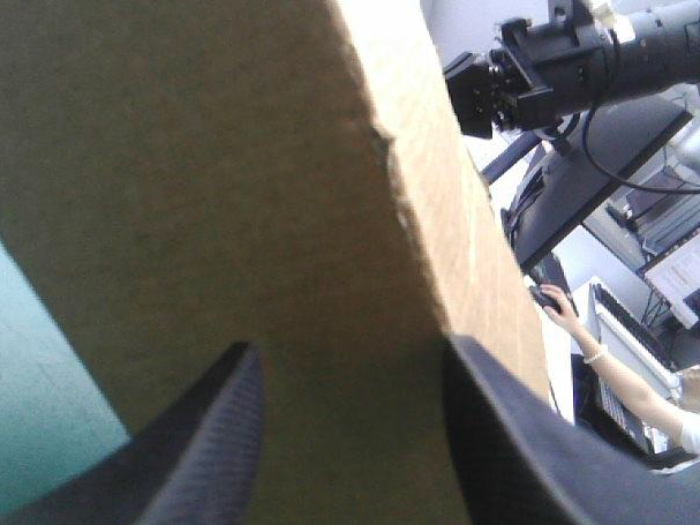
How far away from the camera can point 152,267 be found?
113 millimetres

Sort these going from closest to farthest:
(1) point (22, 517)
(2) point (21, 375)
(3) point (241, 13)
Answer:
(1) point (22, 517) → (3) point (241, 13) → (2) point (21, 375)

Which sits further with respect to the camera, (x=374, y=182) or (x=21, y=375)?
(x=21, y=375)

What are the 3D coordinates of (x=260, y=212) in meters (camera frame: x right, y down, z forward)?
(-0.017, -0.009, 0.106)

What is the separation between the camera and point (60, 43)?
9.8cm

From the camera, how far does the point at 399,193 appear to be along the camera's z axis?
0.337 feet

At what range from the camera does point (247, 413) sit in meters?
0.10

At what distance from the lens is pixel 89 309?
11.9cm

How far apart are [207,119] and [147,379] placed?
0.06 m

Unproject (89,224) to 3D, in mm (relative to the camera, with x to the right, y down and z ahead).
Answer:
(-51, -7, 111)

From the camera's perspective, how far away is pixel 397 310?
112 millimetres

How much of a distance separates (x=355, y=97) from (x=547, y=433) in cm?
6.0

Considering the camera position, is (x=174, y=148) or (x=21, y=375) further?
(x=21, y=375)

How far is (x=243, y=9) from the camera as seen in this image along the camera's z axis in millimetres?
92

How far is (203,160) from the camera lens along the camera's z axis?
0.10 m

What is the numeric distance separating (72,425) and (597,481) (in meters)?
0.36

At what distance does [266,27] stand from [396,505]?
0.10 m

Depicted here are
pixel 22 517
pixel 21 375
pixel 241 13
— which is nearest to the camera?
pixel 22 517

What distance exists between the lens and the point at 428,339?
0.11 m

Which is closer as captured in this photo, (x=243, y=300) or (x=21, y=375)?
(x=243, y=300)

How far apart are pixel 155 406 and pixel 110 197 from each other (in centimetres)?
4.8

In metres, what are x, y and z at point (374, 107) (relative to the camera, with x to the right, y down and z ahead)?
(0.004, -0.027, 0.097)
